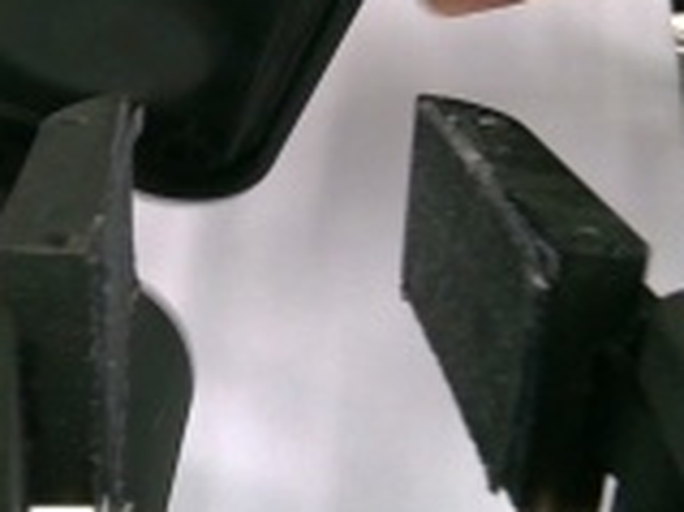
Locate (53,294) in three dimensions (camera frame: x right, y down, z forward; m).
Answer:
(-0.023, 0.003, 0.073)

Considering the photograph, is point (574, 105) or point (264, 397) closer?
point (264, 397)

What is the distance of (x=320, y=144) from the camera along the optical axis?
0.27 m

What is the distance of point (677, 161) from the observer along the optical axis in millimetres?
316

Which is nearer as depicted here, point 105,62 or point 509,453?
point 509,453

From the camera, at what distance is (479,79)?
30.1cm

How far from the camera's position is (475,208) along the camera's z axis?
0.09 m

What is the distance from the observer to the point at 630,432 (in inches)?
3.24

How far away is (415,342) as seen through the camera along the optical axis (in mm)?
257

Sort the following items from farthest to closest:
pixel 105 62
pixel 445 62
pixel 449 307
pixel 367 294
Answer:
pixel 445 62
pixel 367 294
pixel 105 62
pixel 449 307

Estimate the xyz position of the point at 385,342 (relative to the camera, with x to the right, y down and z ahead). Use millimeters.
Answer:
(10, 22, 254)

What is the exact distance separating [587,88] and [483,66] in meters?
0.04

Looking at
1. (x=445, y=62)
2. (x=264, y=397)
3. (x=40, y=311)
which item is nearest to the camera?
(x=40, y=311)

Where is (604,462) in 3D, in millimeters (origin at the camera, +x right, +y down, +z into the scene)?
(22, 17, 87)

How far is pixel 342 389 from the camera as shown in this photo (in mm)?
244

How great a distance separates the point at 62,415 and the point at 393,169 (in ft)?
0.68

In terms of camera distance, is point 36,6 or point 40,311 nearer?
point 40,311

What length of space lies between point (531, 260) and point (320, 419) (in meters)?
0.17

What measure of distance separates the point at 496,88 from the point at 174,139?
18.5cm

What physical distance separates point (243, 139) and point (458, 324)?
5.1 cm

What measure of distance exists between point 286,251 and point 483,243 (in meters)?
0.17

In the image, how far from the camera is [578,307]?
81 mm

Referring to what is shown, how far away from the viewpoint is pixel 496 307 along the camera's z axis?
0.290ft
